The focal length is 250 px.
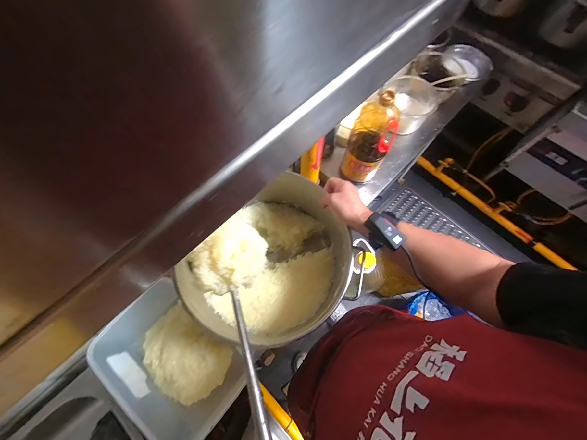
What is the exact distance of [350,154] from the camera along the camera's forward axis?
683 millimetres

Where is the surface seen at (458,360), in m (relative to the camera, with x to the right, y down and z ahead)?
(0.169, 0.144, 0.252)

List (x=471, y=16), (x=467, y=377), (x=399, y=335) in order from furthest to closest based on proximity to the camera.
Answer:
(x=471, y=16)
(x=399, y=335)
(x=467, y=377)

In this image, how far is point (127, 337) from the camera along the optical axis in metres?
0.53

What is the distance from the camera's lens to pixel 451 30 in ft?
3.36

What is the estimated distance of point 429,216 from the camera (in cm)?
158.7

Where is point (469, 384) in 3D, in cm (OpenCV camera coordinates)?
(15.8, 14.8, 22.1)

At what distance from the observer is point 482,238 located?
1.50 m

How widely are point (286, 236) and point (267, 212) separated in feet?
0.28

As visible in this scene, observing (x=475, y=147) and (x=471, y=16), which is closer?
(x=471, y=16)

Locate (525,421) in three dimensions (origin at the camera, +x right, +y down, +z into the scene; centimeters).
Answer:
(16.5, 14.3, 17.5)

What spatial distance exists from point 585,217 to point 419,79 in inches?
40.23

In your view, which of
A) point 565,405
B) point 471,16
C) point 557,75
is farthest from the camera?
point 471,16

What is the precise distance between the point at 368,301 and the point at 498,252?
0.85 meters

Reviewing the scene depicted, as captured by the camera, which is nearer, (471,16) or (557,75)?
(557,75)

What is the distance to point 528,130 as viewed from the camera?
115.8cm

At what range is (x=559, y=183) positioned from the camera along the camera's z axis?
41.98 inches

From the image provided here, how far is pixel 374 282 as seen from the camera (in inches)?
45.49

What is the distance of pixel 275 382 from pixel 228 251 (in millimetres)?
1175

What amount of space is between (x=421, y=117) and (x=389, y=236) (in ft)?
1.92

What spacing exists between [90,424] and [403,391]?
3.259 feet

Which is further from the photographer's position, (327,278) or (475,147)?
(475,147)

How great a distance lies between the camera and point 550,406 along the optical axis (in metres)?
0.17
